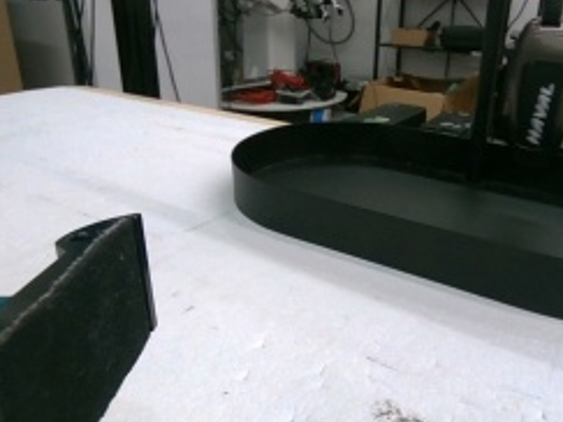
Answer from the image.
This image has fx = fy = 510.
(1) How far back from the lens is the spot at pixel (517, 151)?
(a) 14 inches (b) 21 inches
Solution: (a)
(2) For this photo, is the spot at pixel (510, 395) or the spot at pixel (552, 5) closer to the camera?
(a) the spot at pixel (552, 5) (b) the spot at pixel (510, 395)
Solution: (b)
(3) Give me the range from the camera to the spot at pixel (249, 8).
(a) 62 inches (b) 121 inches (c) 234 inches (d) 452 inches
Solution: (b)
